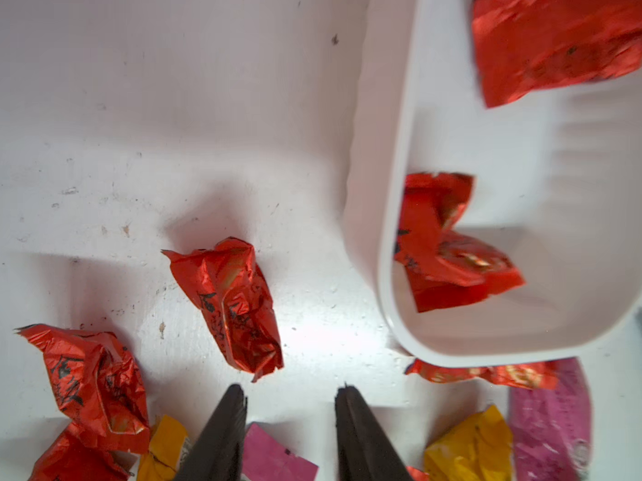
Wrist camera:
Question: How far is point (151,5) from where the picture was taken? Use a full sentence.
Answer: In camera coordinates, point (151,5) has a depth of 145 mm.

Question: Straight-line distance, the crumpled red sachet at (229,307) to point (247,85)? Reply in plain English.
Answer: Straight-line distance, the crumpled red sachet at (229,307) to point (247,85): 113 mm.

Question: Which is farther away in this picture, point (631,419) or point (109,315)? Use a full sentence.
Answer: As for point (631,419) and point (109,315), the farther away is point (631,419).

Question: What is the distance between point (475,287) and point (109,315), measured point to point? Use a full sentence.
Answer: The actual distance between point (475,287) and point (109,315) is close to 210 mm.

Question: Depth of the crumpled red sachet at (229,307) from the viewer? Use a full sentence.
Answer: Looking through the camera, the crumpled red sachet at (229,307) is about 159 mm away.

